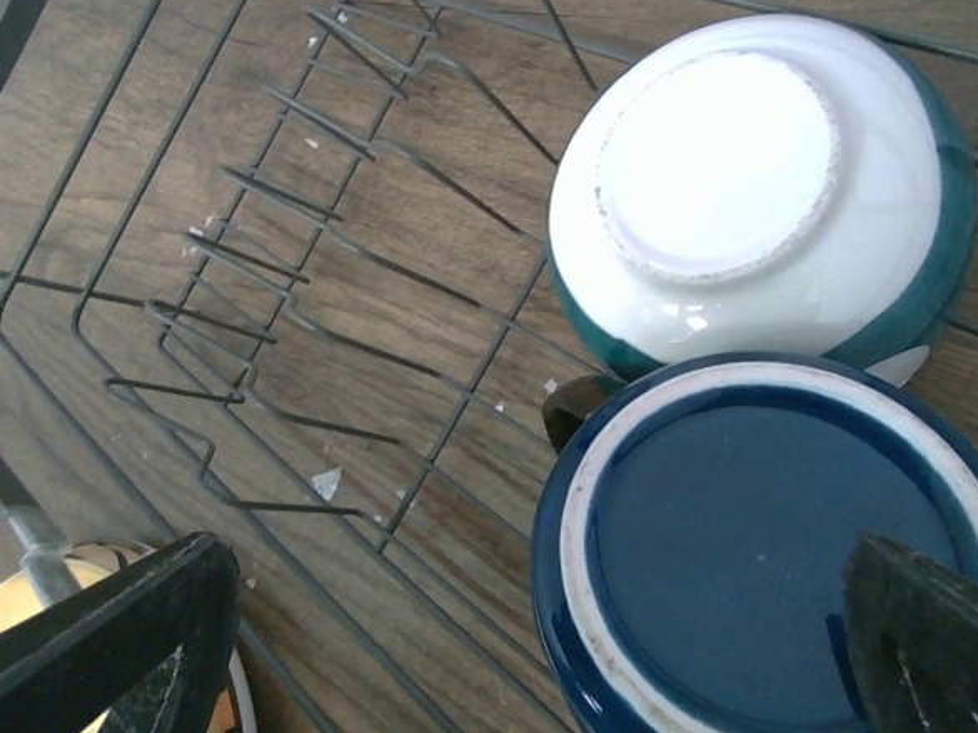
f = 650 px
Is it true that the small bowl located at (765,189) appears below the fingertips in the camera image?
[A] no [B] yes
A
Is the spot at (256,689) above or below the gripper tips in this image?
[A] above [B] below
B
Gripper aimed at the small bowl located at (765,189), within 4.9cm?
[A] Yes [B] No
B
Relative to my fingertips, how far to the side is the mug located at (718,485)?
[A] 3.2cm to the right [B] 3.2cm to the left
A
